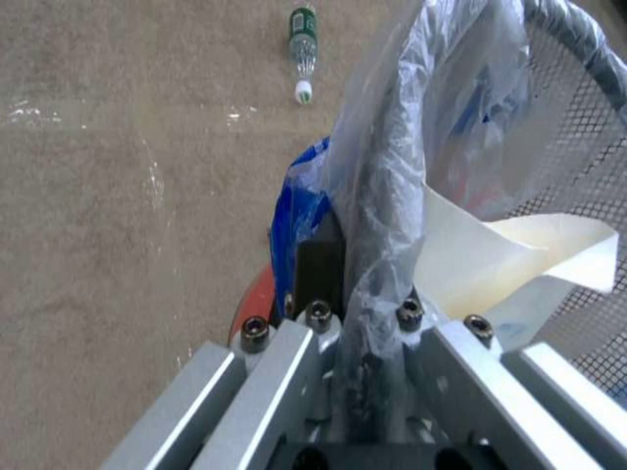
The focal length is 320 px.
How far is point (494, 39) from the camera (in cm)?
12.7
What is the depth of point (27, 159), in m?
0.421
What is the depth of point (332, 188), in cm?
12.3
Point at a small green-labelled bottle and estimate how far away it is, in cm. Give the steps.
Position in the image: (303, 51)
Endpoints: (290, 54), (317, 54)
Apparent size = 317 - 290 = 27 px
Physical size ≈ 5.4 cm
Depth = focal length * physical size / apparent size = 320 * 5.4 / 27 = 64.0 cm
